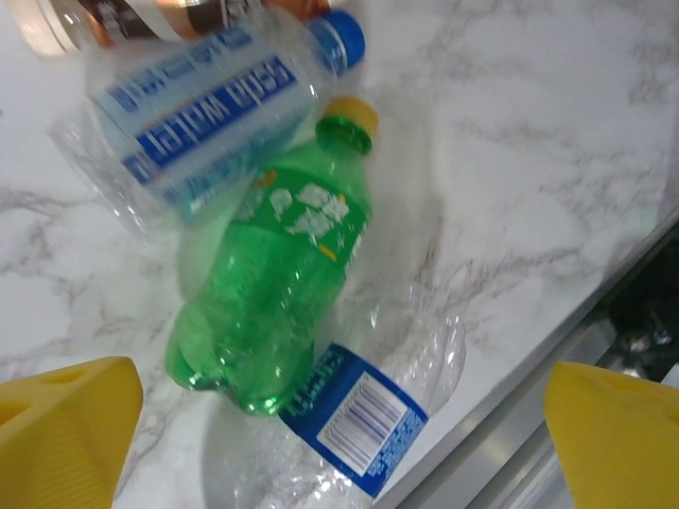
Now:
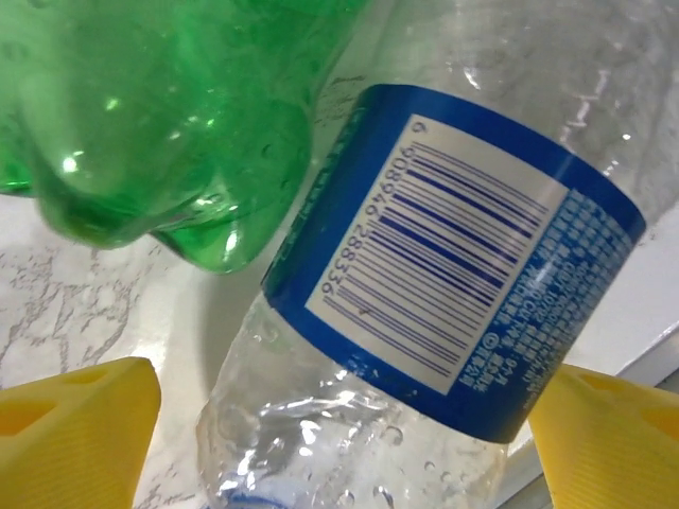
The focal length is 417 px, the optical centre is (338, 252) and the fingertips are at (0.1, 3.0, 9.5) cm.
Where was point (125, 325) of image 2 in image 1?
[160, 438]
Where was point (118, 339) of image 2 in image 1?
[155, 447]
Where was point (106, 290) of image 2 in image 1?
[152, 416]
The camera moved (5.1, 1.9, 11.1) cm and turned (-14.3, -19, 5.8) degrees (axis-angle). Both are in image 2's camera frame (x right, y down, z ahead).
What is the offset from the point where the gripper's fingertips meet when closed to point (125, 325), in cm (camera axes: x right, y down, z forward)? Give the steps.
Match in image 1: (160, 438)
Lens distortion: small
Without the rotation = (160, 438) rotated by (14.3, 19, -5.8) degrees = (327, 323)
Shift in x = 327 - 125 = 202 px
Pixels from centre = 327 - 338 = -11 px
Depth = (focal length × move right - pixels from centre × move ahead) / shift = (417 × 5.1 - (-11) × 11.1) / 202 = (2126.7 - (-122.1)) / 202 = 2248.8 / 202 = 11.1 cm
Right of the camera = (x - centre x) × depth / focal length = (125 - 338) × 11.1 / 417 = -5.7 cm
Down from the camera = (y - centre y) × depth / focal length = (325 - 252) × 11.1 / 417 = 1.9 cm
From the fingertips = (right, down, depth) - fingertips = (-5.7, 1.9, 11.1) - (0.1, 3.0, 9.5) = (-5.8, -1.1, 1.6) cm
Would closing now pinch that exact spot? no
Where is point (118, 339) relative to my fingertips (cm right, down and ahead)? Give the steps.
Match in image 1: (155, 447)
Lens distortion: small
Without the rotation = (155, 447) rotated by (14.3, 19, -5.8) degrees = (324, 330)
Shift in x = 324 - 118 = 206 px
Pixels from centre = 324 - 338 = -14 px
Depth = (focal length × move right - pixels from centre × move ahead) / shift = (417 × 5.1 - (-14) × 11.1) / 206 = (2126.7 - (-155.4)) / 206 = 2282.1 / 206 = 11.1 cm
Right of the camera = (x - centre x) × depth / focal length = (118 - 338) × 11.1 / 417 = -5.9 cm
Down from the camera = (y - centre y) × depth / focal length = (339 - 252) × 11.1 / 417 = 2.3 cm
From the fingertips = (right, down, depth) - fingertips = (-5.9, 2.3, 11.1) - (0.1, 3.0, 9.5) = (-6.0, -0.7, 1.6) cm
Would closing now pinch that exact spot? no
